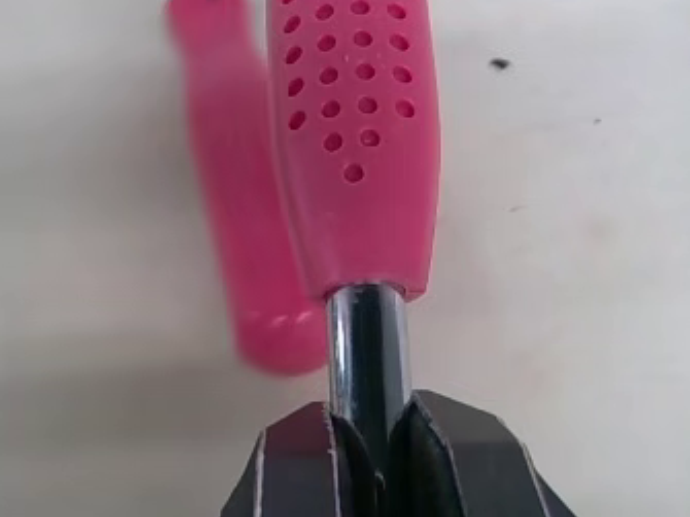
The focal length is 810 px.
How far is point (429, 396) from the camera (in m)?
0.090
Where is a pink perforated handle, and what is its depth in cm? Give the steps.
Position in the image: (355, 97)
Opposite edges: (272, 95), (434, 84)
Size in pixels = √((434 − 272)² + (95 − 84)²) = 162 px
Real size ≈ 2.1 cm
Distance = focal length × real size / size in pixels = 810 × 2.1 / 162 = 10.5 cm
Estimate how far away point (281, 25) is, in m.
0.109
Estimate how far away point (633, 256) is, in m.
0.145
